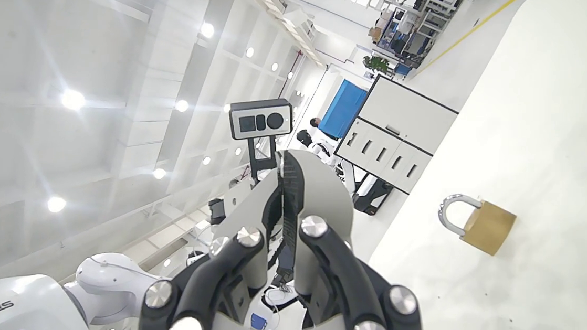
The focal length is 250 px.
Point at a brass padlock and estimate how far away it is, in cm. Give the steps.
Position in the image: (488, 225)
Opposite edges: (463, 240), (484, 201)
Apparent span = √((484 - 463)² + (240 - 201)²) = 44 px
Real span ≈ 4.5 cm
Distance from the camera = focal length × real span / apparent span = 250 × 4.5 / 44 = 25.6 cm
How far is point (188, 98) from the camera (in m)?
5.217
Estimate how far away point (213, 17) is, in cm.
487.1
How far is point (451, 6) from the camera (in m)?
4.825
